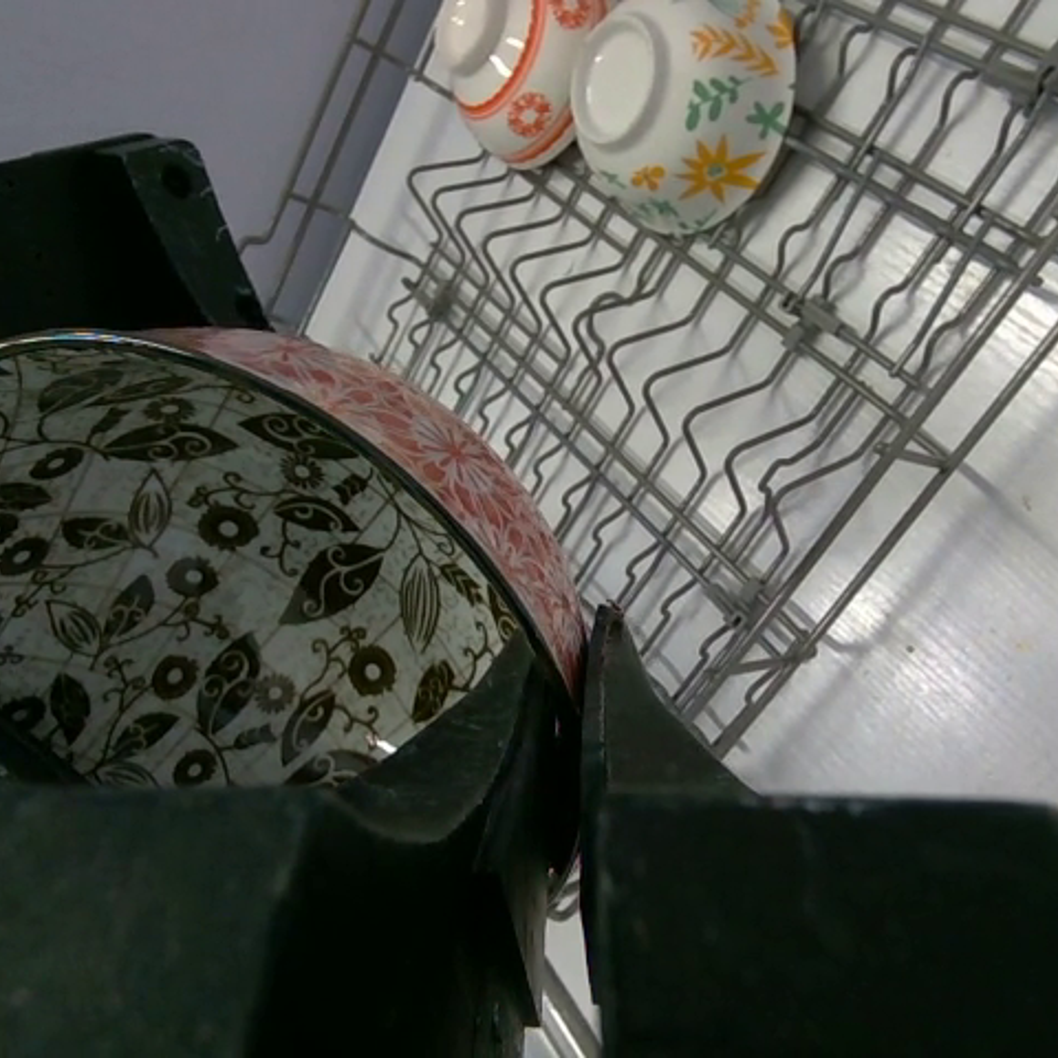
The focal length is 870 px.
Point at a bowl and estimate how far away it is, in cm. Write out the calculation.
Location: (684, 82)
Edges: (574, 117), (787, 117)
Apparent span = 787 - 574 = 213 px
Real span ≈ 9.8 cm
Distance from the camera = focal length × real span / apparent span = 870 × 9.8 / 213 = 40.0 cm
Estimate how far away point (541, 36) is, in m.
0.433
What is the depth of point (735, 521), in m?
0.414
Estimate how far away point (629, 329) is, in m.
0.463
